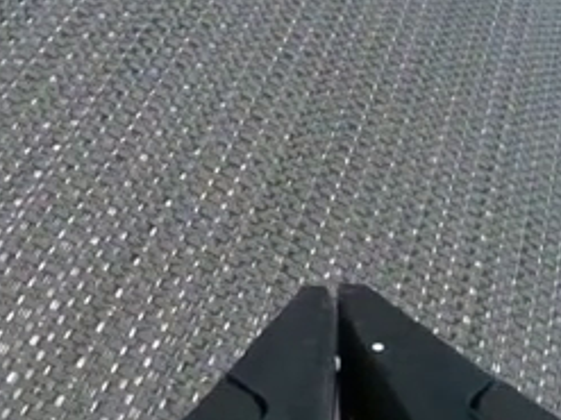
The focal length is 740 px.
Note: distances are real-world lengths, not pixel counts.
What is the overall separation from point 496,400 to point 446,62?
23.7 cm

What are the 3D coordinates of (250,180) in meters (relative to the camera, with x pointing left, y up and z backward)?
(0.010, 0.009, -0.231)

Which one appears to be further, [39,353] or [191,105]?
[191,105]

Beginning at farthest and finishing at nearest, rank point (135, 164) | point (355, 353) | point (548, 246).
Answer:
point (548, 246) → point (135, 164) → point (355, 353)

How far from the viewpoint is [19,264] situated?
188 mm

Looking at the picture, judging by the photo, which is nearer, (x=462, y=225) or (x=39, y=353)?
(x=39, y=353)

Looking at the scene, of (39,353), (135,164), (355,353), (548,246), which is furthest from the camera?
(548,246)

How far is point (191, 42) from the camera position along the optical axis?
0.25m

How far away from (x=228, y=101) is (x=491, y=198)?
3.93 inches

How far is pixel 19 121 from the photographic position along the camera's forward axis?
210 mm

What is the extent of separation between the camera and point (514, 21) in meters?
0.32

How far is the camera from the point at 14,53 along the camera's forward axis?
0.727ft

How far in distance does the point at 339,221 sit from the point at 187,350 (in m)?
0.07

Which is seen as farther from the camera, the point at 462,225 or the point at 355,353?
the point at 462,225

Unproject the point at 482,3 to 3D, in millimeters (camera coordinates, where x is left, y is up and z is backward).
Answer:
(-86, 89, -319)

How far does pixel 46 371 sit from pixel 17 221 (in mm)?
42

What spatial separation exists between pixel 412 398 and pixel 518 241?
0.660 ft

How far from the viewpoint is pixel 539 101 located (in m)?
0.30

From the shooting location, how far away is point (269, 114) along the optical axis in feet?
0.81

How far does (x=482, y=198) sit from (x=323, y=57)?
0.08 m

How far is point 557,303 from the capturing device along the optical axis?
0.828 ft

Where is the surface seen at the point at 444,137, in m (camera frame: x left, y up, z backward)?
(-0.059, 0.027, -0.271)

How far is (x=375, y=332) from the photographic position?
88 mm
